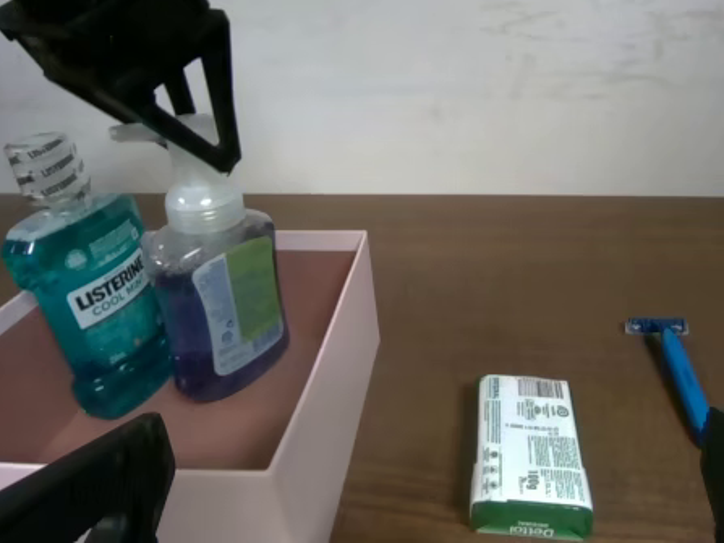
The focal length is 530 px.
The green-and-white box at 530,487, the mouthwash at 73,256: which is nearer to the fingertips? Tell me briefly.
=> My pick is the green-and-white box.
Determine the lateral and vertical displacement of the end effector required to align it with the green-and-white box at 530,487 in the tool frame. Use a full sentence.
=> Move the gripper 50 mm to the right and 134 mm down.
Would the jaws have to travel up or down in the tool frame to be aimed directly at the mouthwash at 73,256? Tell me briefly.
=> It's down.
